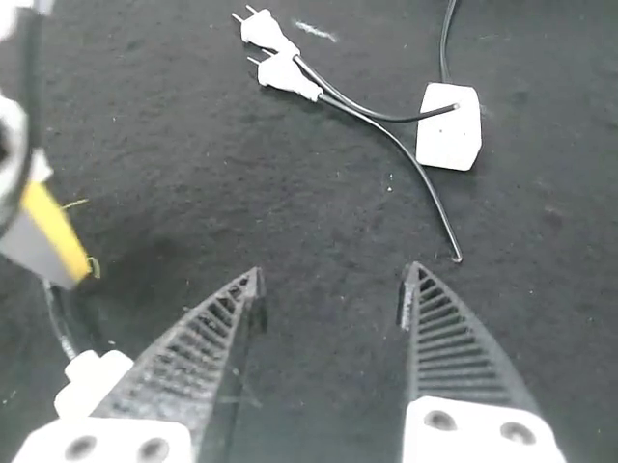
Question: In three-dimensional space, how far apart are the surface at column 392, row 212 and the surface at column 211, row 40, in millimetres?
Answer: Approximately 170 mm.

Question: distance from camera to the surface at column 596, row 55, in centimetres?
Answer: Roughly 29.2 cm from the viewpoint.

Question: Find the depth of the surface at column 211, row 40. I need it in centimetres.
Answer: I'd say 29.0 cm.

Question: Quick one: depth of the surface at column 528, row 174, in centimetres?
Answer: Estimated at 24.0 cm.

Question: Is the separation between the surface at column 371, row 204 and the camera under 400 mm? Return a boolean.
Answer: true

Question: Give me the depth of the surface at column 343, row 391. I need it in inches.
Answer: 7.2 in, roughly.

